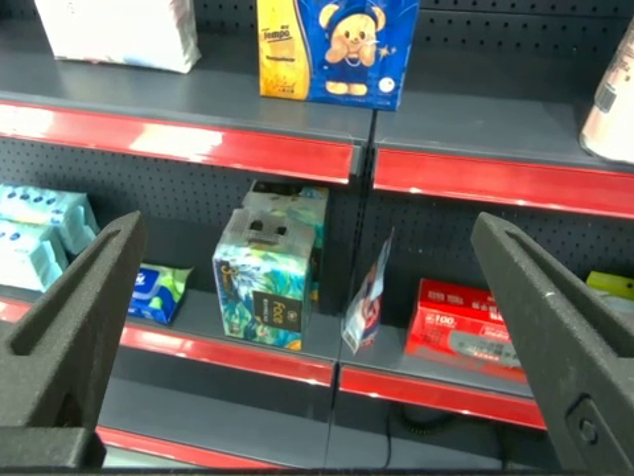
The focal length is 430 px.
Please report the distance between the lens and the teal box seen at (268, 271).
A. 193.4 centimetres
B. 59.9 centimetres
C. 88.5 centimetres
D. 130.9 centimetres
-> B
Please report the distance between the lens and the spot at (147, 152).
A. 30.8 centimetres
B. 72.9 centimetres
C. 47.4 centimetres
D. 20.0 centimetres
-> C
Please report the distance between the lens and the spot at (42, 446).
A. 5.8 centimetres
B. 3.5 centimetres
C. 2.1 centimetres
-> A
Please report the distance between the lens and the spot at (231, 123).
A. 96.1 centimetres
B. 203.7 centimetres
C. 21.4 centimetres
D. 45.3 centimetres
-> D
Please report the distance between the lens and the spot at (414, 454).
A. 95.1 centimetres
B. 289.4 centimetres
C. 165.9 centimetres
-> A
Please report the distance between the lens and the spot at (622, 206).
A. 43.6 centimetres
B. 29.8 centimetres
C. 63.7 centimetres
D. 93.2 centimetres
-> A
